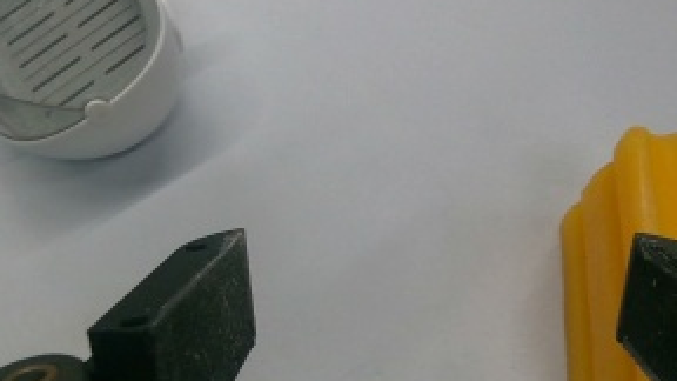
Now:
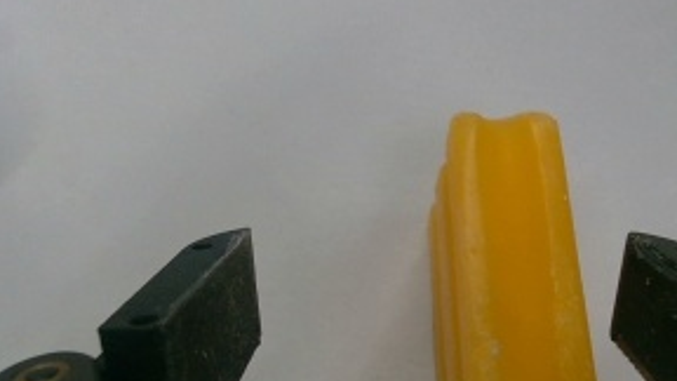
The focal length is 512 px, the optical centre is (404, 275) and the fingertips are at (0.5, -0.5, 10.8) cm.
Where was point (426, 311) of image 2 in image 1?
[557, 289]
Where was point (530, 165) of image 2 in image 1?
out of view
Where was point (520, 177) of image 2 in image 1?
out of view
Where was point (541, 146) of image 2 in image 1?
out of view
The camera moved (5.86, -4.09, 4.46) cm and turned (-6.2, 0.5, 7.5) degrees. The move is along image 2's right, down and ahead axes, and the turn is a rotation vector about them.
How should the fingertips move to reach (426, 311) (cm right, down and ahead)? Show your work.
In image 1: (557, 289)
Lens distortion: small
Without the rotation = (557, 289) rotated by (6.2, -0.5, -7.5) degrees = (550, 214)
Disparity in x = 550 - 426 = 124 px
Pixels from centre = 550 - 404 = 146 px
Depth = (focal length * move right - pixels from centre * move ahead) / disparity = (512 * 5.86 - 146 * 4.46) / 124 = (3000.32 - 651.16) / 124 = 2349.16 / 124 = 18.9 cm
Right of the camera = (x - centre x) * depth / focal length = (426 - 404) * 18.9 / 512 = 0.8 cm
Down from the camera = (y - centre y) * depth / focal length = (311 - 275) * 18.9 / 512 = 1.3 cm
Offset = (right, down, depth) - fingertips = (0.8, 1.3, 18.9) - (0.5, -0.5, 10.8) = (0.3, 1.8, 8.1) cm
Would the fingertips close on that exact spot? no
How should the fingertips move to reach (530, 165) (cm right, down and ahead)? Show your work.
In image 1: out of view, so can't triangulate
Depth ~ 13.0 cm
Right of the camera = (x - centre x) * depth / focal length = (530 - 404) * 13.0 / 512 = 3.2 cm
Down from the camera = (y - centre y) * depth / focal length = (165 - 275) * 13.0 / 512 = -2.8 cm
Offset = (right, down, depth) - fingertips = (3.2, -2.8, 13.0) - (0.5, -0.5, 10.8) = (2.7, -2.3, 2.2) cm
Would the fingertips close on that exact spot? no
